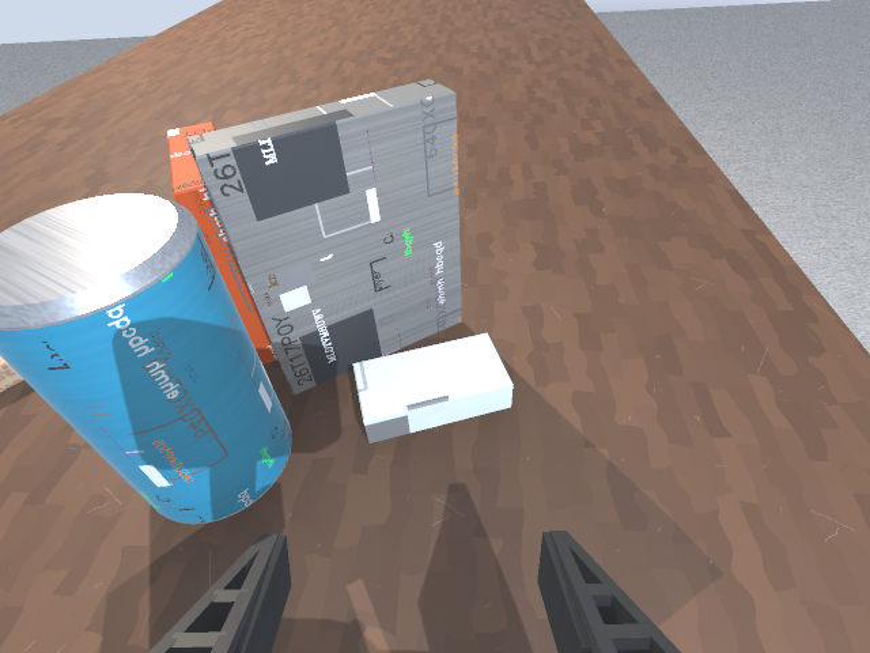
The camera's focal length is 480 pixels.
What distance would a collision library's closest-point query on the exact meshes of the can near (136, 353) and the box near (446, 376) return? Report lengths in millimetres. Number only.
35
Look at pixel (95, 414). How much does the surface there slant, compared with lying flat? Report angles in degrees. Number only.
90
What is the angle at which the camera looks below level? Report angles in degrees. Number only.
44
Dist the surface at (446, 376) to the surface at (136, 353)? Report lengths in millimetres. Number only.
131
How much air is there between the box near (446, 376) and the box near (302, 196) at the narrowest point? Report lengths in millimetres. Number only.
12
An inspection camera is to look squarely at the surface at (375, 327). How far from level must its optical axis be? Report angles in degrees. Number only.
0
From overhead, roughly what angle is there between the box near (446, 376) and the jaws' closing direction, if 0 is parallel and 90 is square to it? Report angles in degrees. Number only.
13
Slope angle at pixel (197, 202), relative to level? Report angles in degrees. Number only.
90
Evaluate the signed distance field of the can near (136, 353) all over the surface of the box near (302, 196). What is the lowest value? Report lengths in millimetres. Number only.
11
